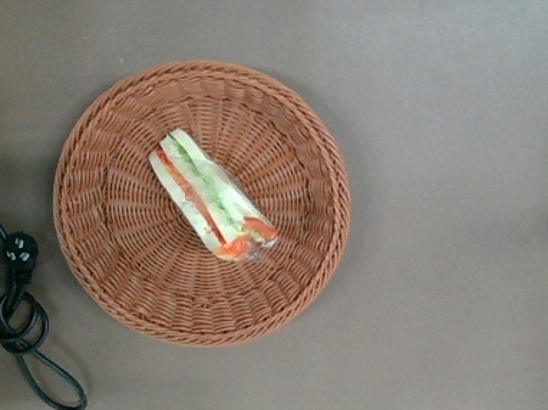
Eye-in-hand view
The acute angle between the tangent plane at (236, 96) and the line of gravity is 46 degrees.
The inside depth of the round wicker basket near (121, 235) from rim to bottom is 0.04 m.
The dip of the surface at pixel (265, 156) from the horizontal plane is 2 degrees.
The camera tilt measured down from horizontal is 77 degrees.
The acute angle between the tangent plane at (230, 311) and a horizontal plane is 40 degrees.
